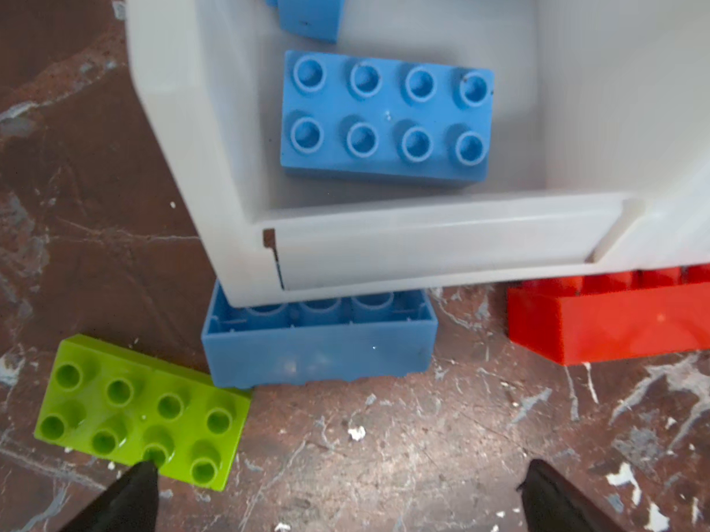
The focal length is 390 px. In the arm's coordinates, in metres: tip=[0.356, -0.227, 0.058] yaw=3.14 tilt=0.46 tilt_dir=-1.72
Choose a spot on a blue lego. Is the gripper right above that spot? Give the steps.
Blue lego: pixel (318, 338)
Where the gripper would land: (327, 410)
Offset right in the image ~ -0.004 m
Offset up in the image ~ 0.031 m
Image right, in the arm's axes = (cos(yaw), sin(yaw)) = (cos(3.14), sin(3.14)) = (-1.000, 0.002)
Image up, in the arm's axes = (-sin(yaw), cos(yaw)) = (-0.002, -1.000)
Move = offset right * image right + offset up * image up = -0.004 * (-1.000, 0.002) + 0.031 * (-0.002, -1.000) = (0.004, -0.031) m
Goal = tip + move = (0.356, -0.227) + (0.004, -0.031) = (0.360, -0.258) m
Length of the move = sqrt(0.004**2 + (-0.031)**2) = 0.031 m
Lined up (within 0.02 m)? 0.031 >= 0.02, so no
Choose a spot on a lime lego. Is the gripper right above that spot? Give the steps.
Lime lego: pixel (141, 411)
Where the gripper would land: (327, 410)
Offset right in the image ~ -0.062 m
Offset up in the image ~ 0.005 m
Image right, in the arm's axes = (cos(yaw), sin(yaw)) = (cos(3.14), sin(3.14)) = (-1.000, 0.002)
Image up, in the arm's axes = (-sin(yaw), cos(yaw)) = (-0.002, -1.000)
Move = offset right * image right + offset up * image up = -0.062 * (-1.000, 0.002) + 0.005 * (-0.002, -1.000) = (0.062, -0.005) m
Goal = tip + move = (0.356, -0.227) + (0.062, -0.005) = (0.418, -0.232) m
Length of the move = sqrt(0.062**2 + (-0.005)**2) = 0.062 m
Lined up (within 0.02 m)? 0.062 >= 0.02, so no
